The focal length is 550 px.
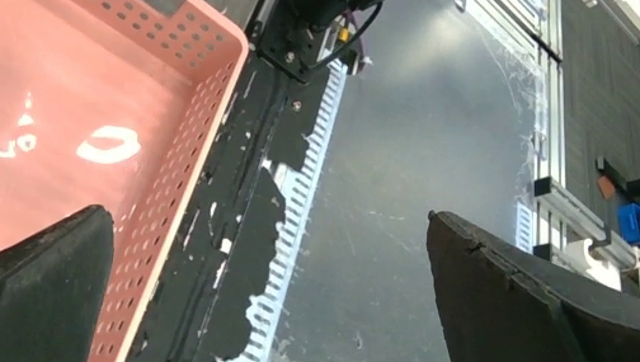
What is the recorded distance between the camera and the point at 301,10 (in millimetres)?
598

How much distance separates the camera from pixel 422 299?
2.046 ft

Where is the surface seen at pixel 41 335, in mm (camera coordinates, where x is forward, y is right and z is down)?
(102, -53, 29)

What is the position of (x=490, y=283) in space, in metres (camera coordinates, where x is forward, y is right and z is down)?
(0.108, 0.032, 0.019)

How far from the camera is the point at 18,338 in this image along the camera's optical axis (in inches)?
3.65

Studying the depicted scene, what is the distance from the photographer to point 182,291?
0.441m

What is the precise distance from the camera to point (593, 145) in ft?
10.977

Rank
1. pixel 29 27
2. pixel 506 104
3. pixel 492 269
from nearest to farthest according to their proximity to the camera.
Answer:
pixel 492 269 → pixel 29 27 → pixel 506 104

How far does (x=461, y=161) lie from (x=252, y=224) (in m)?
0.362

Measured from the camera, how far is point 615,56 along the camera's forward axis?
4.120m

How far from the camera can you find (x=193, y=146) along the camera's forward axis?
1.339ft

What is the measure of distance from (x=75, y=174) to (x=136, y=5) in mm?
147

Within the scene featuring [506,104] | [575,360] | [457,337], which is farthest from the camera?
[506,104]

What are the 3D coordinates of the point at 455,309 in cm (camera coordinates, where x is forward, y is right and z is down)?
(12.9, 3.0, 2.9)

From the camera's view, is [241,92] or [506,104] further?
[506,104]

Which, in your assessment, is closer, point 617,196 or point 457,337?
point 457,337

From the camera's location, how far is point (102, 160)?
424 millimetres

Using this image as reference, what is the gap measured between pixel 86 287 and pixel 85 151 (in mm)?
321

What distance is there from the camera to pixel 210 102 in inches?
17.08

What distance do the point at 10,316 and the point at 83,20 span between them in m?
0.416

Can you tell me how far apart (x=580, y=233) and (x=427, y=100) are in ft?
1.181

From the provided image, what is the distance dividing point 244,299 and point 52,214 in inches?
6.83

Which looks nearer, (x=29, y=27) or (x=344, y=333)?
(x=29, y=27)
